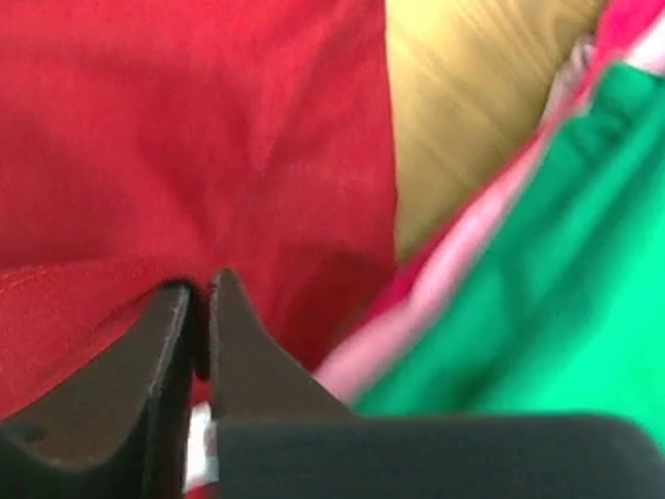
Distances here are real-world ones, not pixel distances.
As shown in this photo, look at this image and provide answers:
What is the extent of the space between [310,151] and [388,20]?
2.06 inches

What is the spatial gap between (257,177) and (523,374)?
0.08 m

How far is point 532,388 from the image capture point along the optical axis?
0.646 ft

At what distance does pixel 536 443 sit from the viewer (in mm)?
36

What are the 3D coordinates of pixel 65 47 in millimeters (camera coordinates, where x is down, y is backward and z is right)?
(-54, -195, -71)

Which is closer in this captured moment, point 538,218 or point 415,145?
point 538,218

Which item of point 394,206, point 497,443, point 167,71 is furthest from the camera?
point 394,206

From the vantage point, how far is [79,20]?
0.19 meters

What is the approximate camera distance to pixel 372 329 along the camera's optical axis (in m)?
0.24

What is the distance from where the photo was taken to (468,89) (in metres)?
0.27

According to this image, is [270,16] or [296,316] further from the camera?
[296,316]

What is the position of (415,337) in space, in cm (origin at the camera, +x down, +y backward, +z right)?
(2.4, -21.7, 2.2)

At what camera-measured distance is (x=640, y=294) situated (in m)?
0.20

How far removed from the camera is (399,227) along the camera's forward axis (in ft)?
0.88

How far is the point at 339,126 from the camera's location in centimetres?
23.9

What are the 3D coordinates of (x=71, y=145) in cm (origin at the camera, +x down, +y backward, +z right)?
(-2.9, -20.5, -7.2)

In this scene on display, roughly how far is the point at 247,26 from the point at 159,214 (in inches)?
2.38

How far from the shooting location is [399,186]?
0.867 ft

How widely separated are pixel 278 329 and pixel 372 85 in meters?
0.08

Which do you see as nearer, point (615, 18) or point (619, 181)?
point (619, 181)

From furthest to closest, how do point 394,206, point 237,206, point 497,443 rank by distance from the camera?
1. point 394,206
2. point 237,206
3. point 497,443

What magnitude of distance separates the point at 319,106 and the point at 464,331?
0.262 ft

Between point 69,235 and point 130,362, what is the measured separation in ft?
0.42
